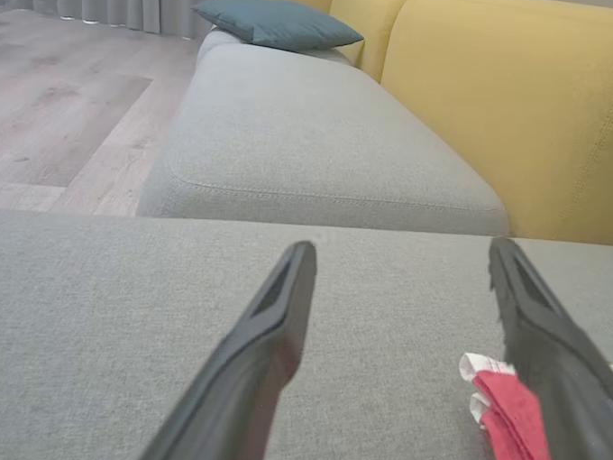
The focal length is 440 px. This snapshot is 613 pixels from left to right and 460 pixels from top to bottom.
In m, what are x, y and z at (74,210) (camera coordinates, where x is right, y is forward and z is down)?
(-0.527, 1.138, -0.047)

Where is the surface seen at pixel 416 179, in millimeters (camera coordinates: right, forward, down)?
(172, 680, -79)

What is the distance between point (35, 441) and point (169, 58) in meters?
2.837

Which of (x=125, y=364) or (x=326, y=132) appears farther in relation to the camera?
(x=326, y=132)

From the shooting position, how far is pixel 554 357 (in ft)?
0.216

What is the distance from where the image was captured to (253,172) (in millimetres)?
628

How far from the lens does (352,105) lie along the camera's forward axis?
0.971m

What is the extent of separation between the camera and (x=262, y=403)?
0.076m

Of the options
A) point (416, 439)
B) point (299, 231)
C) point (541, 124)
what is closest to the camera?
point (416, 439)

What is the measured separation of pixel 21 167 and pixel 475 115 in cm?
116.5

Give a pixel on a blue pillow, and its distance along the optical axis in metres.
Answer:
[279, 23], 1.593 metres

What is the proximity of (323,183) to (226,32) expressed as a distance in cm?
132.3

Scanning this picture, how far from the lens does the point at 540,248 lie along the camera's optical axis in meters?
0.489

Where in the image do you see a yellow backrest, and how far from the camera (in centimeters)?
[562, 105], 64.1 centimeters

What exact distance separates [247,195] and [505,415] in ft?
1.509

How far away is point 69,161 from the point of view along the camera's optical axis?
4.457 feet

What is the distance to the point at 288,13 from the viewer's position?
1.687 metres

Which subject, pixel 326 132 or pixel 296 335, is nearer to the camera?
pixel 296 335

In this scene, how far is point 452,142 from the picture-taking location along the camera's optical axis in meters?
0.991
